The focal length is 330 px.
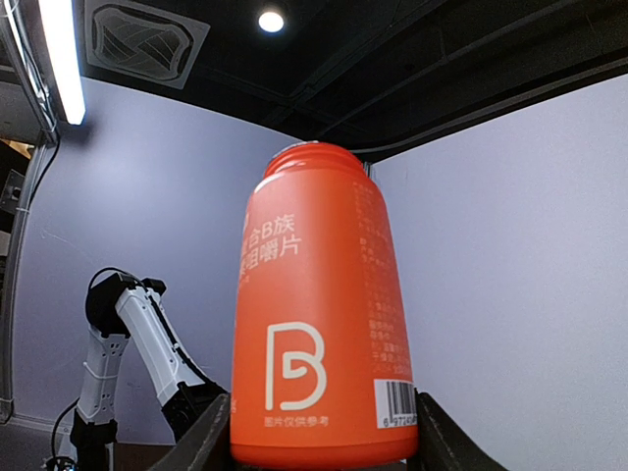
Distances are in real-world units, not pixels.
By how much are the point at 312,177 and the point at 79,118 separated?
819 millimetres

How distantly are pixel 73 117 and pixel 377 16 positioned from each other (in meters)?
2.281

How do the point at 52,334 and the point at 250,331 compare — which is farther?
the point at 52,334

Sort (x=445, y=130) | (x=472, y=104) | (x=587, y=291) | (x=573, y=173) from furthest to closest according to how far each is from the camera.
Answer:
(x=445, y=130) → (x=472, y=104) → (x=573, y=173) → (x=587, y=291)

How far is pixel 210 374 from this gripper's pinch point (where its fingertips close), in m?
0.840

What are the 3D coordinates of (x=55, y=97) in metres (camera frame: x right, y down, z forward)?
(-0.526, -0.271, 0.482)

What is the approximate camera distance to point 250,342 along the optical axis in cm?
7.8

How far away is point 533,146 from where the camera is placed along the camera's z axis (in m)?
0.652

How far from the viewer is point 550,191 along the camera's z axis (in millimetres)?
610

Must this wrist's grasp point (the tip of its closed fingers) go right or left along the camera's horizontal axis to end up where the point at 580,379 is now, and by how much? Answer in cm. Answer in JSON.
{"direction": "right", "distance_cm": 51.1}

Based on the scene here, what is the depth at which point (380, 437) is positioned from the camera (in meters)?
0.062

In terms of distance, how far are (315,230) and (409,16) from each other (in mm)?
2532

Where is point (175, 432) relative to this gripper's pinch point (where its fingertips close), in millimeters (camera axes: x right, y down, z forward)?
(-179, 191, 242)

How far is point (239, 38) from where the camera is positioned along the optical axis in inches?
89.70

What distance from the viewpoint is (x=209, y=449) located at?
0.064 metres

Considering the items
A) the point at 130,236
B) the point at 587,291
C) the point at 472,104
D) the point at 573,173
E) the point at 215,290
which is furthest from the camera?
the point at 472,104

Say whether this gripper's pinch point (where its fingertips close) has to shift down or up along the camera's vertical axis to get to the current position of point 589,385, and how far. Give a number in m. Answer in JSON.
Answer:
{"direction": "down", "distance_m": 0.240}

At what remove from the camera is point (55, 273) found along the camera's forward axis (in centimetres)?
62.4

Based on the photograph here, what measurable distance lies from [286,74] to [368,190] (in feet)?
9.792

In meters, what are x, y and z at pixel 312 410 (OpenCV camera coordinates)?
(-0.001, 0.037, 0.063)

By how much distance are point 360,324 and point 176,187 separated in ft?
2.783

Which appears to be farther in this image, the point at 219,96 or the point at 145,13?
the point at 219,96

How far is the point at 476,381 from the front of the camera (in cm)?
67.1

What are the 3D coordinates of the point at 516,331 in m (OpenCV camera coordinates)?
(0.435, 0.216, 0.622)

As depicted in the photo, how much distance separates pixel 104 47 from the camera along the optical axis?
1.908 metres

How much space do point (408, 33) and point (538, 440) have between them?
2671mm

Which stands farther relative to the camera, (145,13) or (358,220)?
(145,13)
